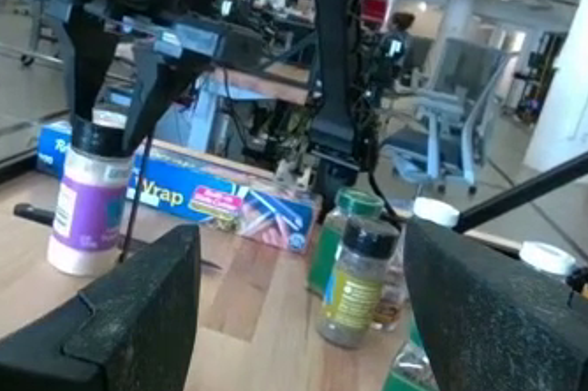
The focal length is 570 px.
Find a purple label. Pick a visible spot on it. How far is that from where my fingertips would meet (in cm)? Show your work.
Where the fingertips would meet: at (298, 248), depth ~ 11.0 cm
Purple label: at (90, 205), depth ~ 39.8 cm
Forward = object depth - fingertip depth = 39.8 - 11.0 = 28.8 cm
Right of the fingertips ~ -11.8 cm
Down from the fingertips ~ 2.1 cm
Straight-line distance = sqrt(forward**2 + right**2 + down**2) = sqrt(28.8**2 + (-11.8)**2 + 2.1**2) = 31.2 cm
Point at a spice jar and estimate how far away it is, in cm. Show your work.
Location: (368, 245)
Edges: (337, 344), (375, 220)
Apparent size = sqrt((375 - 337)**2 + (344 - 220)**2) = 130 px
Physical size ~ 11.2 cm
Distance from the camera = focal length * physical size / apparent size = 570 * 11.2 / 130 = 49.1 cm
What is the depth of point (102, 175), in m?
0.39
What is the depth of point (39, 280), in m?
0.38
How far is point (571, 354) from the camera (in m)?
0.06
